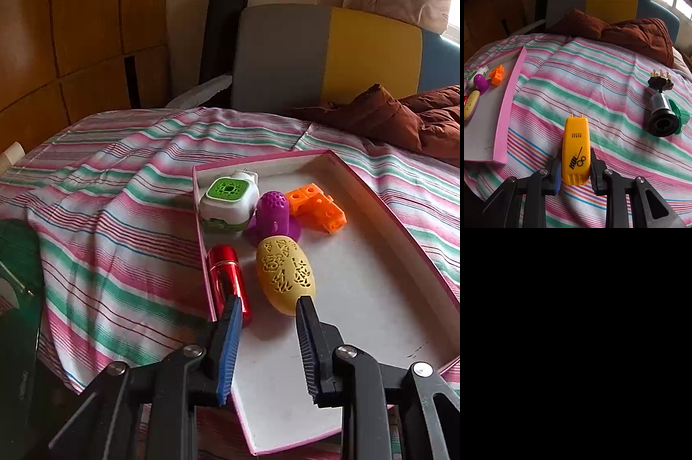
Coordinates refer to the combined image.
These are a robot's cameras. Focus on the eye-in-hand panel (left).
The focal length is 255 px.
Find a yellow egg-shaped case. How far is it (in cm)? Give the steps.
Location: (286, 273)
Edge pixels: (260, 286), (308, 263)
Apparent span = sqrt((308 - 260)^2 + (286 - 263)^2) = 53 px
True span: about 4.2 cm
Depth = focal length * true span / apparent span = 255 * 4.2 / 53 = 20.2 cm
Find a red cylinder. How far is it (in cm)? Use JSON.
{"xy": [228, 277], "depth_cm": 19.0}
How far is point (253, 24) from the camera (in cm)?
76.4
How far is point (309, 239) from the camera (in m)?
0.250
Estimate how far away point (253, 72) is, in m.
0.883
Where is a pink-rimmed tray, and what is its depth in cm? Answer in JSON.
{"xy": [380, 291], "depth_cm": 20.7}
